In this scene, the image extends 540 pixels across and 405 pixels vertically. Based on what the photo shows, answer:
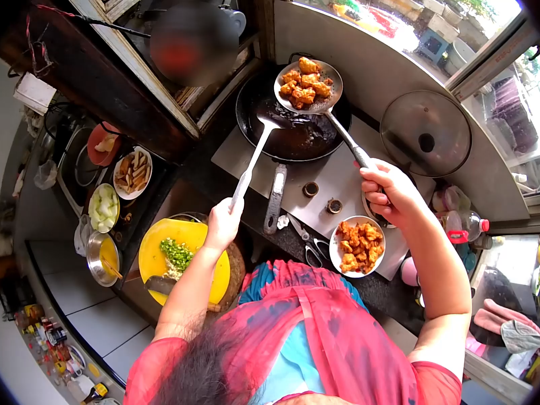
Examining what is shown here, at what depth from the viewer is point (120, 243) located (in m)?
0.61

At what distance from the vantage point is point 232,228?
1.264 ft

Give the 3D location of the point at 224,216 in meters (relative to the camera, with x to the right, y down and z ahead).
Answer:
(-0.088, 0.027, 0.398)

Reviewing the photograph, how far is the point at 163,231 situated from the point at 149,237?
68mm

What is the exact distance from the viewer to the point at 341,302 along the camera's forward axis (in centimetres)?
28.5

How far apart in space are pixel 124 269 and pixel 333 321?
0.79m

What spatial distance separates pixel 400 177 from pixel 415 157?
57.2 centimetres

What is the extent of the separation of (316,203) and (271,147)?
0.23 metres

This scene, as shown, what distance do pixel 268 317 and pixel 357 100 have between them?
0.69m

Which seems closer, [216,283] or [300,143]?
[300,143]

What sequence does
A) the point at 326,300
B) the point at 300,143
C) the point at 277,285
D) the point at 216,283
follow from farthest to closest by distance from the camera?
1. the point at 216,283
2. the point at 300,143
3. the point at 277,285
4. the point at 326,300

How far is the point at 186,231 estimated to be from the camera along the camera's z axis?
662mm

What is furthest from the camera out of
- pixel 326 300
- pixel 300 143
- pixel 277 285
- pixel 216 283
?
pixel 216 283

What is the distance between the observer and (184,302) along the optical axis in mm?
339

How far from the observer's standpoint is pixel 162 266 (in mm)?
638

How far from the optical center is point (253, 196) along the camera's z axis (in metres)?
1.01

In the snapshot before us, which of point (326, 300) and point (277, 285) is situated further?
point (277, 285)

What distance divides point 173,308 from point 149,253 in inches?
15.64

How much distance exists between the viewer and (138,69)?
0.949 feet

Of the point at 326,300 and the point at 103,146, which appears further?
the point at 103,146

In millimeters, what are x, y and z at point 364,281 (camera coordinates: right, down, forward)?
(320, 264, 616)

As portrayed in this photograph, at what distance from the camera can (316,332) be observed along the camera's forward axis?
0.747 feet

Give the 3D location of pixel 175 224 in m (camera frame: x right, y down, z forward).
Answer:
(-0.325, 0.073, 0.661)
